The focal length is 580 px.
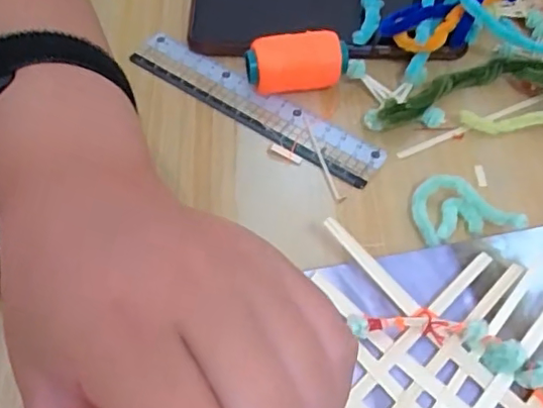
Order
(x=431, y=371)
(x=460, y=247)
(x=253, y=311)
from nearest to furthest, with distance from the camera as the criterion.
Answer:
(x=253, y=311)
(x=431, y=371)
(x=460, y=247)

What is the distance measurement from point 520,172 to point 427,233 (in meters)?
0.07

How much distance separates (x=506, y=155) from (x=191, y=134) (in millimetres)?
173

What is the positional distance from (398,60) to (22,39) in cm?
21.1

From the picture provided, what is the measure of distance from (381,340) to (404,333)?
0.033 ft

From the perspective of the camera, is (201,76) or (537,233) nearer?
(537,233)

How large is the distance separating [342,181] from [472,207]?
64 millimetres

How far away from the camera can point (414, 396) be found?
0.23 metres

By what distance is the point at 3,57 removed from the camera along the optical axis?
226 millimetres

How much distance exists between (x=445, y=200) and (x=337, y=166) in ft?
0.19

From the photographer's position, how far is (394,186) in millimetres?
297

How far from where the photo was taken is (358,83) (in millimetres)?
332

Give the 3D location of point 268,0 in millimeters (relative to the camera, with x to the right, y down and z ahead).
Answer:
(-2, -141, 404)

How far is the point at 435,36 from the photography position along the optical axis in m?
0.32

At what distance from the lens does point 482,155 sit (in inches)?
12.34

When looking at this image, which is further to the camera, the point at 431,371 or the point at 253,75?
the point at 253,75

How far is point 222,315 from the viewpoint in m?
0.14

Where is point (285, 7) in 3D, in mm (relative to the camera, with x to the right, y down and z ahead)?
(10, -139, 410)

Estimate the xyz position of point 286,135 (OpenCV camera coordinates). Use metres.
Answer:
(0.008, -0.037, 0.313)

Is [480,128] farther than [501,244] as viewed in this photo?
Yes

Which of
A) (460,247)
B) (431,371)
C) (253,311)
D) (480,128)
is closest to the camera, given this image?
(253,311)

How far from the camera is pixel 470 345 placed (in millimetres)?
239

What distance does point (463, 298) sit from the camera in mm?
254
